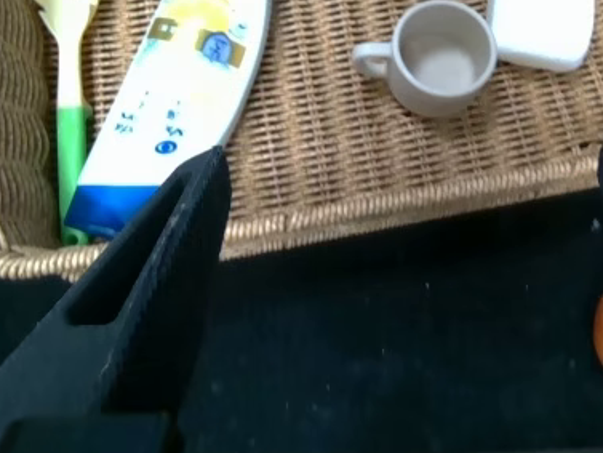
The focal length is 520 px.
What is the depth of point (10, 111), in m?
0.246
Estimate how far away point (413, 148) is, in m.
0.299
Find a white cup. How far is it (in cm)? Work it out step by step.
Position in the image: (434, 64)
Endpoints: (395, 99), (465, 7)
Size in the image = √((465 − 395)² + (99 − 7)²) = 116 px
Actual size ≈ 6.1 cm
Distance from the camera = focal length × actual size ÷ size in the image = 520 × 6.1 ÷ 116 = 27.3 cm
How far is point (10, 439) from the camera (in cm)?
6.1
